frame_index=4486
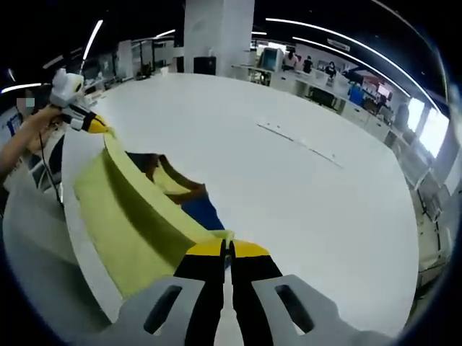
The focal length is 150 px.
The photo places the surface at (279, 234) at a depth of 0.21 m.
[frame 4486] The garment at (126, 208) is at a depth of 0.21 m.
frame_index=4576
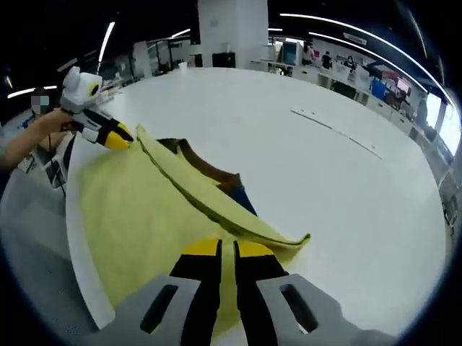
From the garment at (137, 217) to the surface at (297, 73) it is 2.40 m.
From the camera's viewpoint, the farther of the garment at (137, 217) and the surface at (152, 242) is the garment at (137, 217).
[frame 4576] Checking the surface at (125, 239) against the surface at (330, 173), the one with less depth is the surface at (125, 239).
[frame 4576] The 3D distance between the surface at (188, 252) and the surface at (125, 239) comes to 0.11 m.
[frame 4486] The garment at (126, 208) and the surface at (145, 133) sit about 0.27 m from each other.
